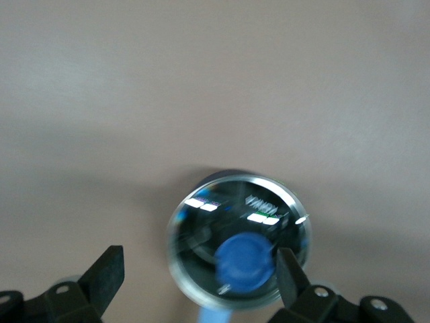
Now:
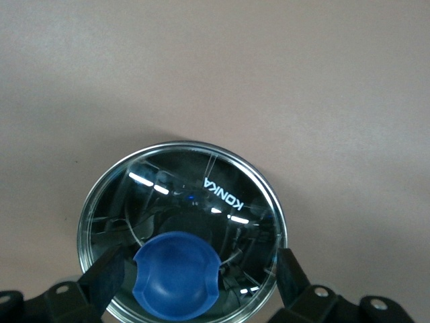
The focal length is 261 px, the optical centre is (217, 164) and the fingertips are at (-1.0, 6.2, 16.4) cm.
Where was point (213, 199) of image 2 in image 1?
[253, 211]
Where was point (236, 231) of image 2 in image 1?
[273, 228]
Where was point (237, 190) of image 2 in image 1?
[269, 202]
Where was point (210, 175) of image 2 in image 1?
[248, 195]
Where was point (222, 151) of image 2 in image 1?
[253, 177]
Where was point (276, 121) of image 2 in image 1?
[284, 144]
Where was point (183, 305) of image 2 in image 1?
[250, 282]
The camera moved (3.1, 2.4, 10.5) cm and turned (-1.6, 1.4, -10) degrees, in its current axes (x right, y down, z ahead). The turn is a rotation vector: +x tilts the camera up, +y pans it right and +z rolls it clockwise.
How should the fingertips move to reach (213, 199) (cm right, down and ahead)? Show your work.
Match in image 1: (253, 211)
Lens distortion: small
Corrected for the turn = (253, 211) rotated by (1.6, -1.4, 10) degrees = (238, 208)
Shift in x = 238 − 213 = 25 px
Pixels from centre = 238 − 217 = 21 px
Depth = (focal length × move right − pixels from centre × move ahead) ÷ shift = (261 × 3.1 − 21 × 10.5) ÷ 25 = (809.1 − 220.5) ÷ 25 = 588.6 ÷ 25 = 23.5 cm
Right of the camera = (x − centre x) × depth ÷ focal length = (213 − 217) × 23.5 ÷ 261 = -0.4 cm
Down from the camera = (y − centre y) × depth ÷ focal length = (199 − 164) × 23.5 ÷ 261 = 3.2 cm
From the fingertips = (right, down, depth) − fingertips = (-0.4, 3.2, 23.5) − (-1.0, 6.2, 16.4) = (0.6, -3.0, 7.1) cm
Would the fingertips close on that exact spot? no
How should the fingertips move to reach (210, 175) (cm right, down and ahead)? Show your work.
Match in image 1: (248, 195)
Lens distortion: small
Corrected for the turn = (248, 195) rotated by (1.6, -1.4, 10) degrees = (236, 192)
Shift in x = 236 − 210 = 26 px
Pixels from centre = 236 − 217 = 19 px
Depth = (focal length × move right − pixels from centre × move ahead) ÷ shift = (261 × 3.1 − 19 × 10.5) ÷ 26 = (809.1 − 199.5) ÷ 26 = 609.6 ÷ 26 = 23.4 cm
Right of the camera = (x − centre x) × depth ÷ focal length = (210 − 217) × 23.4 ÷ 261 = -0.6 cm
Down from the camera = (y − centre y) × depth ÷ focal length = (175 − 164) × 23.4 ÷ 261 = 1.0 cm
From the fingertips = (right, down, depth) − fingertips = (-0.6, 1.0, 23.4) − (-1.0, 6.2, 16.4) = (0.4, -5.2, 7.0) cm
Would the fingertips close on that exact spot? no
